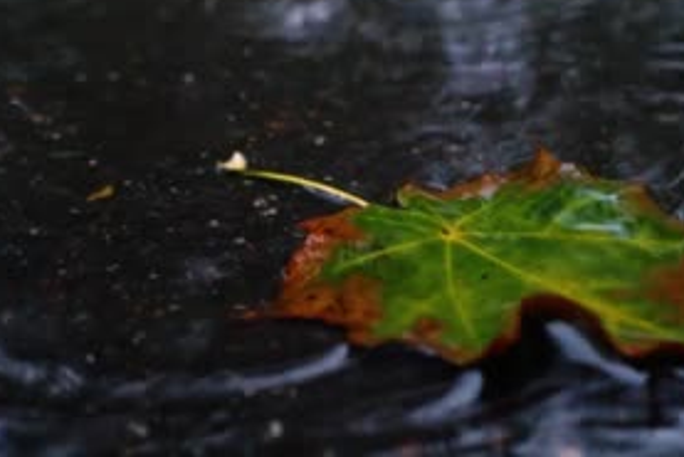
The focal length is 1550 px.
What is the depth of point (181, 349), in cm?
29.6
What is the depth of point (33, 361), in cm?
29.5
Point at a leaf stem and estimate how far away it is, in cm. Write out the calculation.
Location: (290, 179)
Edges: (221, 164), (369, 203)
Size in the image = sqrt((369 - 221)^2 + (203 - 164)^2) = 153 px
Real size ≈ 3.6 cm
Distance = focal length * real size / size in the image = 1550 * 3.6 / 153 = 36.5 cm
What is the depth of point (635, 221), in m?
0.301
